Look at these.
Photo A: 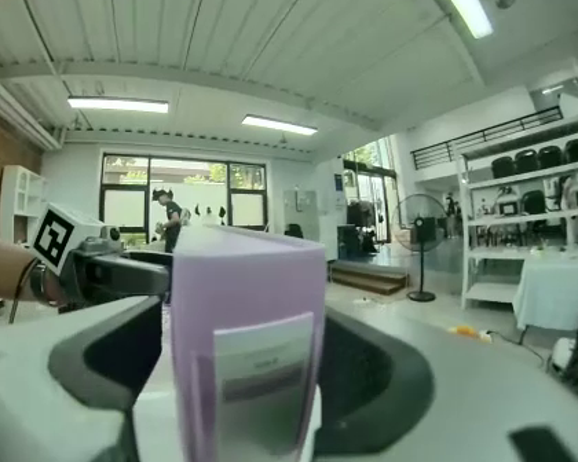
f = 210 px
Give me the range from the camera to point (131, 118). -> 8 ft
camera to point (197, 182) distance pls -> 12 ft
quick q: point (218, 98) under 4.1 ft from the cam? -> no
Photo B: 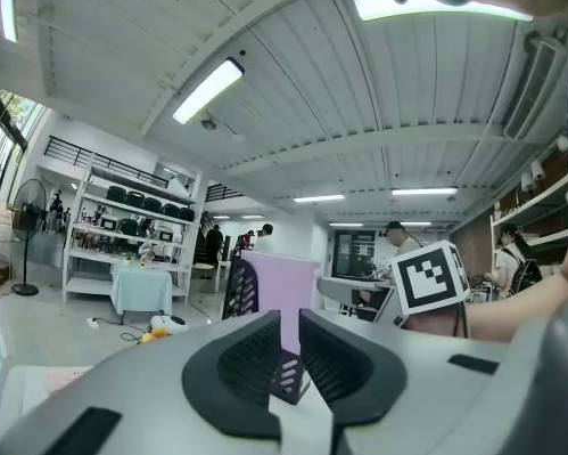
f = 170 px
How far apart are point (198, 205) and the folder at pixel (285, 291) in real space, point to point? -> 11 ft
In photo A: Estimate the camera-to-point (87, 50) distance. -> 3 ft
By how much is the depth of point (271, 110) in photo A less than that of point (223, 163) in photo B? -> 2 ft
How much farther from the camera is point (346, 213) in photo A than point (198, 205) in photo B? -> 8 ft
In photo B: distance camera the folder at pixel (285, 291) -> 1 ft
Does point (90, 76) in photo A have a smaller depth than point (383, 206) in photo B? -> yes
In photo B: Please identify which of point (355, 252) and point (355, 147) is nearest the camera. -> point (355, 147)
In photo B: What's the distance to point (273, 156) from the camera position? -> 10 ft
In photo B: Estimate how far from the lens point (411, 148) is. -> 7 ft
